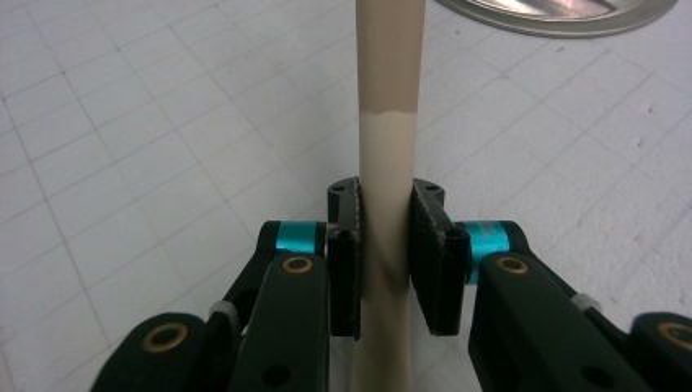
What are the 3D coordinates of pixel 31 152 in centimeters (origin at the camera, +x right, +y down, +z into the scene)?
(-11.6, -1.6, 13.0)

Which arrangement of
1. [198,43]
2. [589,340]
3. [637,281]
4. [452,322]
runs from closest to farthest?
[589,340]
[452,322]
[637,281]
[198,43]

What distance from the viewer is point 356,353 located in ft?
0.28

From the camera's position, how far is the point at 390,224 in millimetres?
87

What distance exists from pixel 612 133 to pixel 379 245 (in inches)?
4.27

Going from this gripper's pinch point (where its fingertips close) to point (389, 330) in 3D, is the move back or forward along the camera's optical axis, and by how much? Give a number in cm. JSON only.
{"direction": "back", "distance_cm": 2.9}

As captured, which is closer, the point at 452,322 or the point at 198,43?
the point at 452,322

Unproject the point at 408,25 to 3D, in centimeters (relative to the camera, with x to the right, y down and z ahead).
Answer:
(1.4, -3.7, 7.8)

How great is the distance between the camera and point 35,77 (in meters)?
0.15

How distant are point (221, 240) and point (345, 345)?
52 mm

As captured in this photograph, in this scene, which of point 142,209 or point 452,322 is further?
point 142,209

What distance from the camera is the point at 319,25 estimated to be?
16.3 cm

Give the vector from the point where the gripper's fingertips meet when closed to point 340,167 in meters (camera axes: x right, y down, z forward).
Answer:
(-0.011, -0.016, 0.013)

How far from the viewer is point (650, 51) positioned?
0.15m

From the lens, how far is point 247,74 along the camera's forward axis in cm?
14.8

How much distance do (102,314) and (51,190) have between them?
5.2 cm

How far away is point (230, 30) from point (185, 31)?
21 mm

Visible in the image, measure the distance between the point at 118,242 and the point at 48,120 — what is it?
0.219 ft

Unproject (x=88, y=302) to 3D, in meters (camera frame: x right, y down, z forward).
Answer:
(-0.075, 0.032, 0.103)

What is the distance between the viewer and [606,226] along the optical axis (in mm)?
114

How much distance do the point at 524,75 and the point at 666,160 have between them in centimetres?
5.9

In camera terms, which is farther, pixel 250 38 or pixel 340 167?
pixel 250 38

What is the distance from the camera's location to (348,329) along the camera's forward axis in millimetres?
74

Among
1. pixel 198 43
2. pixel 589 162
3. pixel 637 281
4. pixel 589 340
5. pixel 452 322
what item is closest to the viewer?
pixel 589 340

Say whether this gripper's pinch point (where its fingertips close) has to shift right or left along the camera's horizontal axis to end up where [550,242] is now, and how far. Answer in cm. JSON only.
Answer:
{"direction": "right", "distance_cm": 5.6}

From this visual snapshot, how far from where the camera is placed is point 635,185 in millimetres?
121

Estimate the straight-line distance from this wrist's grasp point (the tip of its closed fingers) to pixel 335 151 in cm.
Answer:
3.1
